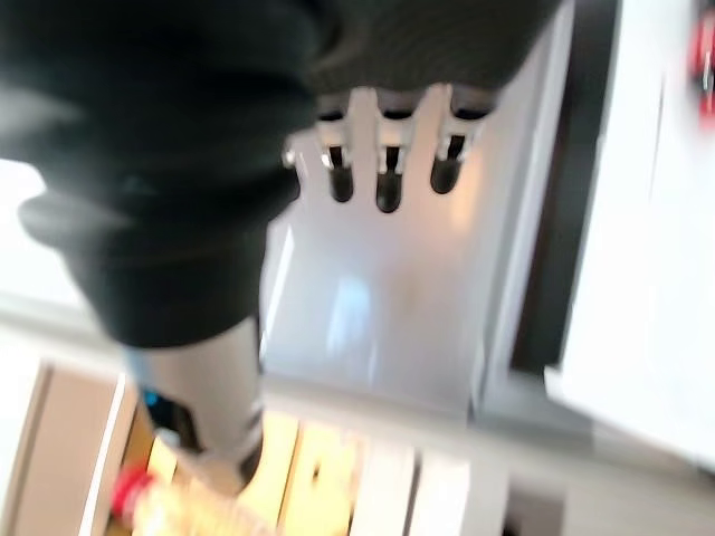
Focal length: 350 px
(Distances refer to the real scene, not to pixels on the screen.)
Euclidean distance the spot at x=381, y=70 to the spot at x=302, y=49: 2.3 cm.
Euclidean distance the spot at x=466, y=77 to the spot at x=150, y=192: 6.9 cm.
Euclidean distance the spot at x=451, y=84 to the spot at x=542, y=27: 1.9 cm.
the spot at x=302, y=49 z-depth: 5.2 cm.
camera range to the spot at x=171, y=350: 6.7 cm.
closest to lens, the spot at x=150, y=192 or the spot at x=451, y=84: The spot at x=150, y=192.
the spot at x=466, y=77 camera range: 7.7 cm.
